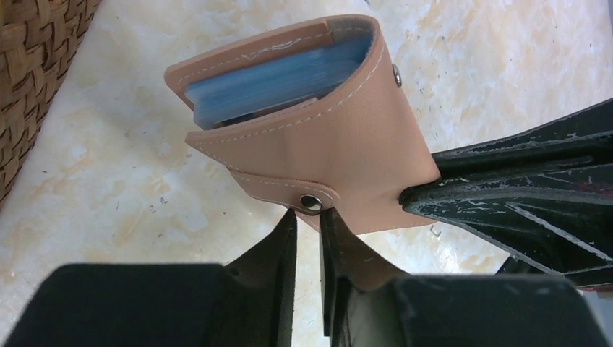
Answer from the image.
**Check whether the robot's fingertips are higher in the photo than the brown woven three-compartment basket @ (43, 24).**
No.

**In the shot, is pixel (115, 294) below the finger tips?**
Yes.

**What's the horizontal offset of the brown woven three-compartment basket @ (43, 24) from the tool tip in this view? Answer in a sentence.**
For the fingers to line up with the brown woven three-compartment basket, the hand should shift 9.0 cm left.

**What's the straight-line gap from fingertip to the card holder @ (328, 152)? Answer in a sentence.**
The card holder @ (328, 152) is located 5.1 cm from the end effector's fingertips.

